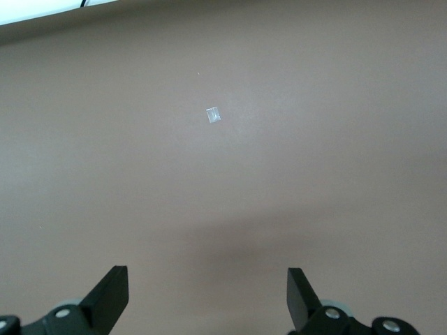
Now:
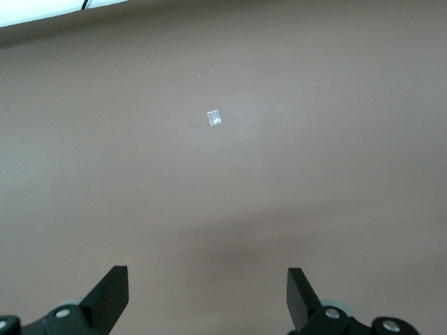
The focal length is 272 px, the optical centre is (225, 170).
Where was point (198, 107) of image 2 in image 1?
[197, 104]
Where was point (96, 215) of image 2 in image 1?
[95, 212]
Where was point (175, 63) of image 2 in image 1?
[174, 60]
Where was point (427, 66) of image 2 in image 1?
[425, 62]
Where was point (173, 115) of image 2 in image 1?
[172, 112]
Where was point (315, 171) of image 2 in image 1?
[314, 167]
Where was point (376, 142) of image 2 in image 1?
[375, 138]
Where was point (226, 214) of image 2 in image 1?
[226, 211]
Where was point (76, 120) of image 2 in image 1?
[75, 117]
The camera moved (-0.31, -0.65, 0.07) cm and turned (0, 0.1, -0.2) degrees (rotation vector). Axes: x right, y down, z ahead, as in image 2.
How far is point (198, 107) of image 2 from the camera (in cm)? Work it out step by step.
In image 1: (197, 104)
Lens distortion: small
Without the rotation = (197, 104) rotated by (0, -0.1, 0.2) degrees = (197, 104)
Shift in y = 104 - 107 = -3 px, too small to triangulate
Depth ≈ 56.4 cm
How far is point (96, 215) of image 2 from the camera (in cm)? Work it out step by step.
In image 1: (95, 212)
Lens distortion: small
Without the rotation = (95, 212) rotated by (0, -0.1, 0.2) degrees = (94, 212)
Shift in y = 212 - 215 = -3 px, too small to triangulate
Depth ≈ 59.7 cm
